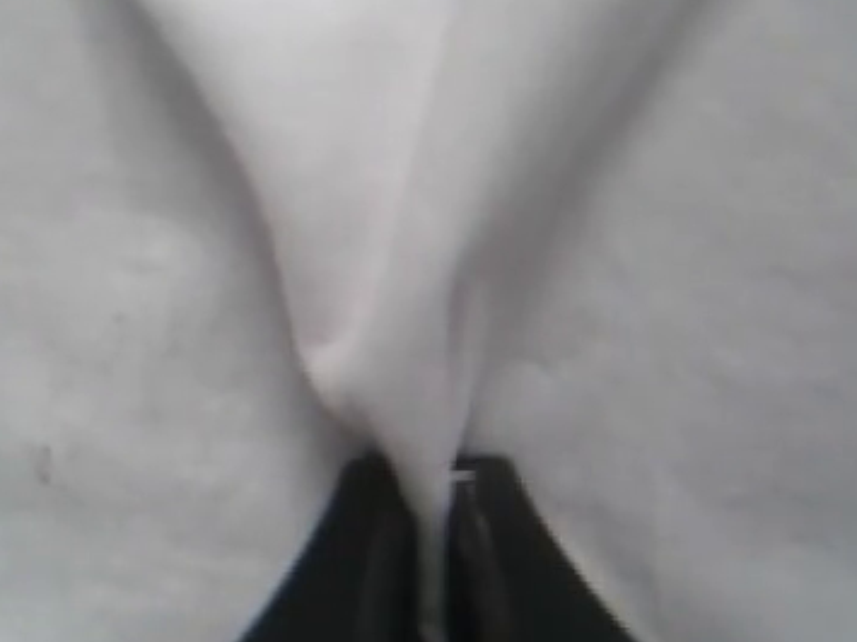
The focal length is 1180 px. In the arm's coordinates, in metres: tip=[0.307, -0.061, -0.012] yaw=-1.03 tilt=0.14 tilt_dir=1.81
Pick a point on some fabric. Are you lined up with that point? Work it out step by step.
Fabric: pixel (672, 90)
Where the gripper would land: (439, 502)
Gap right in the picture ~ 0.021 m
Gap up in the picture ~ 0.045 m
Picture right, in the arm's axes = (cos(yaw), sin(yaw)) = (cos(-1.03), sin(-1.03)) = (0.515, -0.857)
Picture up, in the arm's axes = (-sin(yaw), cos(yaw)) = (0.857, 0.515)
Move = gap right * picture right + gap up * picture up = 0.021 * (0.515, -0.857) + 0.045 * (0.857, 0.515) = (0.049, 0.005) m
New position = tip + move = (0.307, -0.061) + (0.049, 0.005) = (0.356, -0.056) m
Distance to move = sqrt(0.049**2 + 0.005**2) = 0.049 m
Lined up (within 0.02 m)? 0.049 >= 0.02, so no
